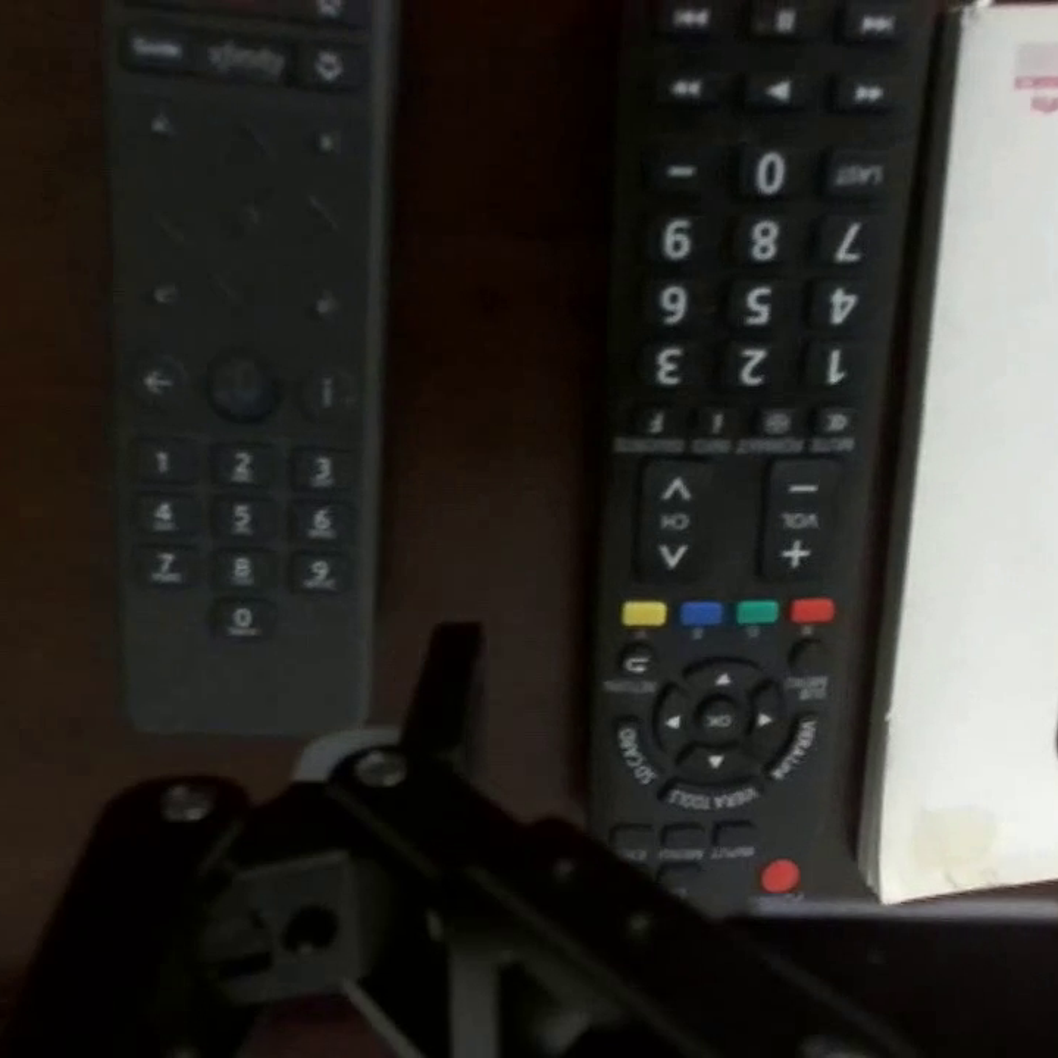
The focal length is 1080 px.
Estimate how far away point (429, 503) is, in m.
0.217
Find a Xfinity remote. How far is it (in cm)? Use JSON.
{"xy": [249, 78], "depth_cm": 16.6}
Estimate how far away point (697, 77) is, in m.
0.169
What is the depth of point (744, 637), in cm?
20.1
